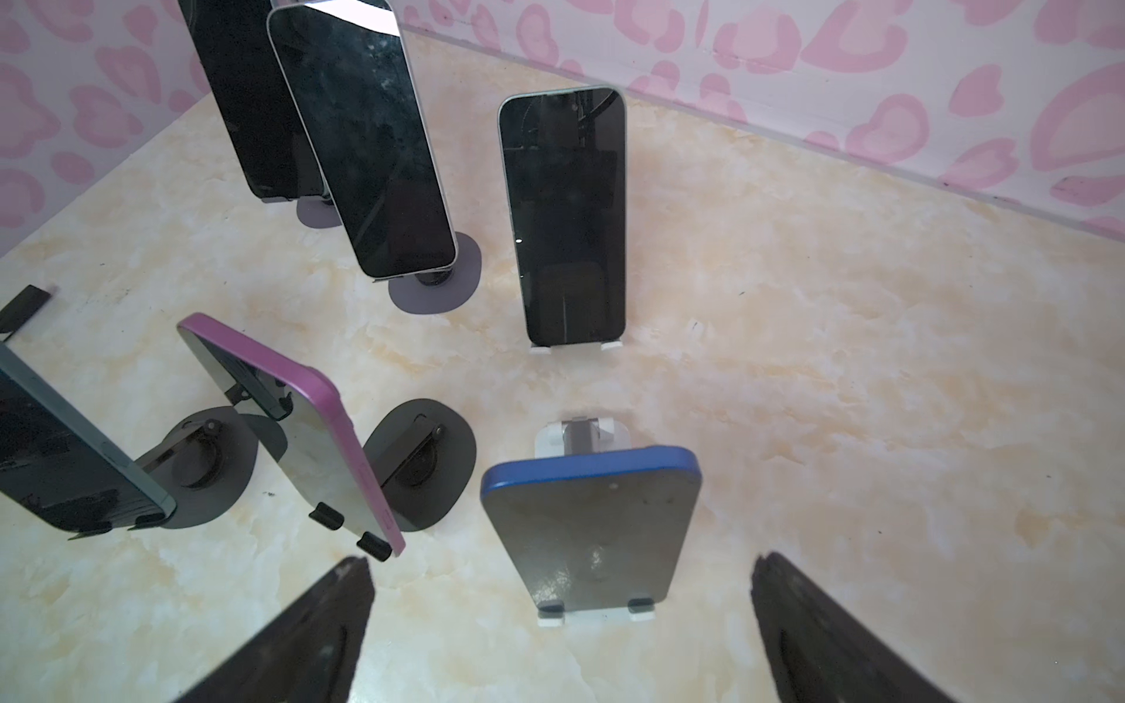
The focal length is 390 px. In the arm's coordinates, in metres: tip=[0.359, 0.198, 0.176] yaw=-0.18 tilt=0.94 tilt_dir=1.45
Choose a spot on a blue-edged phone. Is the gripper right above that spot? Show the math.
Blue-edged phone: pixel (591, 516)
Where the gripper would land: (577, 574)
Gap right in the image ≈ 0.007 m
Gap up in the image ≈ 0.018 m
Image right, in the arm's axes = (cos(yaw), sin(yaw)) = (cos(-0.18), sin(-0.18)) = (0.984, -0.179)
Image up, in the arm's axes = (-sin(yaw), cos(yaw)) = (0.179, 0.984)
Move = gap right * image right + gap up * image up = 0.007 * (0.984, -0.179) + 0.018 * (0.179, 0.984) = (0.010, 0.016) m
Goal = tip + move = (0.359, 0.198) + (0.010, 0.016) = (0.369, 0.214) m
Distance to move = sqrt(0.010^2 + 0.016^2) = 0.019 m
Lined up (within 0.02 m)? 0.019 < 0.02, so yes
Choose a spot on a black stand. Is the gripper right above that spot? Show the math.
Black stand: pixel (201, 464)
Where the gripper would land: (577, 574)
Gap right in the image ≈ -0.278 m
Gap up in the image ≈ 0.063 m
Image right, in the arm's axes = (cos(yaw), sin(yaw)) = (cos(-0.18), sin(-0.18)) = (0.984, -0.179)
Image up, in the arm's axes = (-sin(yaw), cos(yaw)) = (0.179, 0.984)
Move = gap right * image right + gap up * image up = -0.278 * (0.984, -0.179) + 0.063 * (0.179, 0.984) = (-0.262, 0.112) m
Goal = tip + move = (0.359, 0.198) + (-0.262, 0.112) = (0.097, 0.310) m
Distance to move = sqrt((-0.262)^2 + 0.112^2) = 0.285 m
Lined up (within 0.02 m)? 0.285 >= 0.02, so no
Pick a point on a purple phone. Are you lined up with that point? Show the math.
Purple phone: pixel (302, 423)
Where the gripper would land: (577, 574)
Gap right in the image ≈ -0.099 m
Gap up in the image ≈ 0.046 m
Image right, in the arm's axes = (cos(yaw), sin(yaw)) = (cos(-0.18), sin(-0.18)) = (0.984, -0.179)
Image up, in the arm's axes = (-sin(yaw), cos(yaw)) = (0.179, 0.984)
Move = gap right * image right + gap up * image up = -0.099 * (0.984, -0.179) + 0.046 * (0.179, 0.984) = (-0.089, 0.063) m
Goal = tip + move = (0.359, 0.198) + (-0.089, 0.063) = (0.270, 0.261) m
Distance to move = sqrt((-0.089)^2 + 0.063^2) = 0.109 m
Lined up (within 0.02 m)? 0.109 >= 0.02, so no
